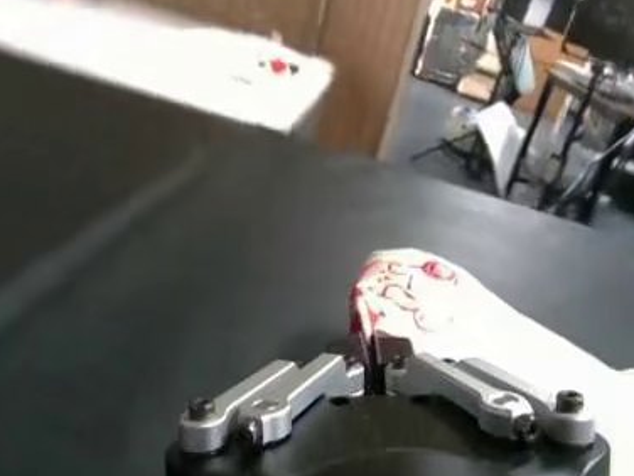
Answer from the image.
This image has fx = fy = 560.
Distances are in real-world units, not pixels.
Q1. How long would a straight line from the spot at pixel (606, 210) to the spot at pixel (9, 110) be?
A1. 366.2 cm.

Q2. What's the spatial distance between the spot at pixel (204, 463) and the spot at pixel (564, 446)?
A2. 10.1 cm.

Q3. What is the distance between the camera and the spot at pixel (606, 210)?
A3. 345.5 cm.

